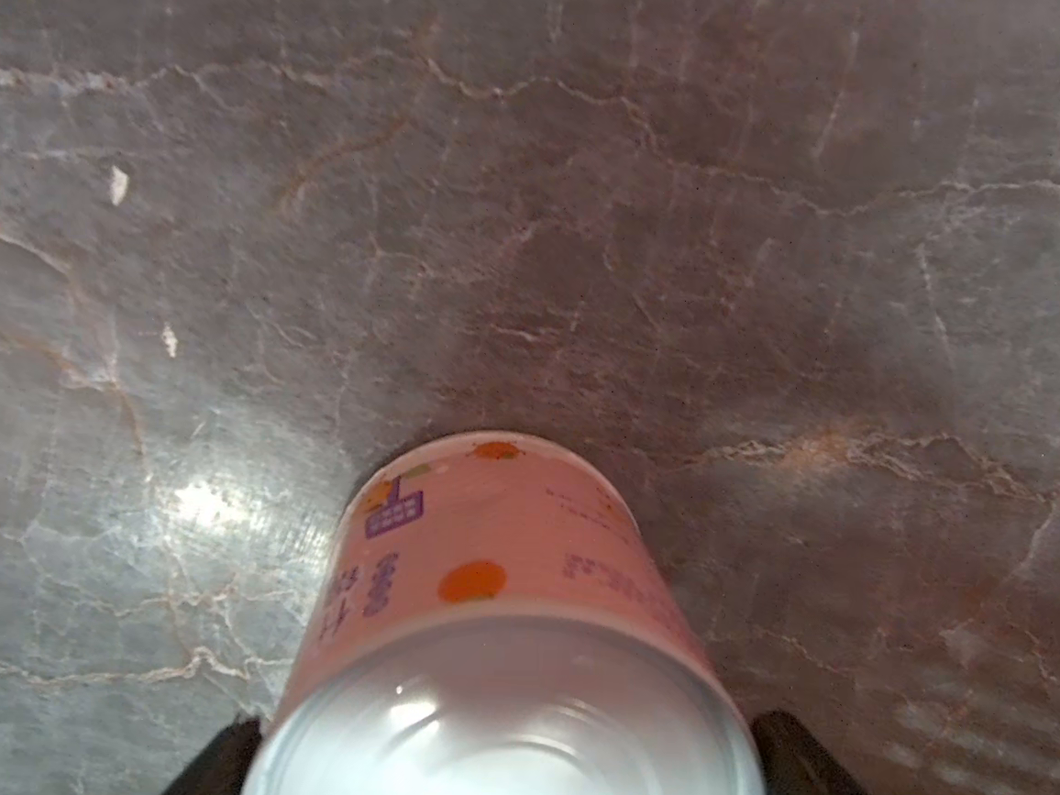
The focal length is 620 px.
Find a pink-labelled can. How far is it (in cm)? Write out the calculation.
Location: (502, 787)
Edge pixels: (285, 692), (725, 692)
Size in the image = 725 - 285 = 440 px
Physical size ≈ 5.6 cm
Depth = focal length · physical size / size in the image = 620 · 5.6 / 440 = 7.9 cm
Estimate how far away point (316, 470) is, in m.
0.137
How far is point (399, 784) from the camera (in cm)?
7.8
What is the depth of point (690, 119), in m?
0.120
